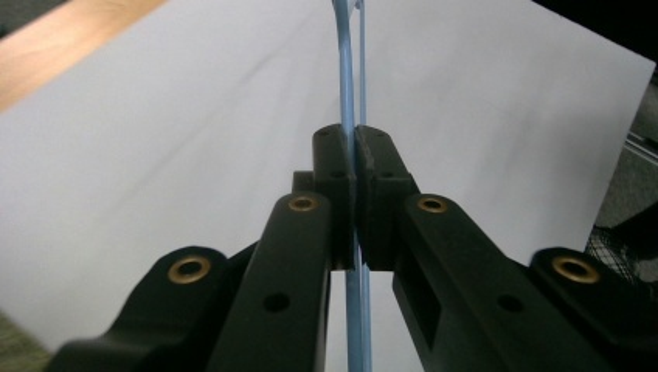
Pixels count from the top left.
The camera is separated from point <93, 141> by 30 centimeters.
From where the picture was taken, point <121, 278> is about 25 centimeters away.
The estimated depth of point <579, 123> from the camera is 37 centimeters.
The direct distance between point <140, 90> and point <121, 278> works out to 18 centimeters.
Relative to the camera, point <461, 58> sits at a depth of 38 centimeters.
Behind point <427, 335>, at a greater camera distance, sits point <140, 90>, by 25 centimeters.
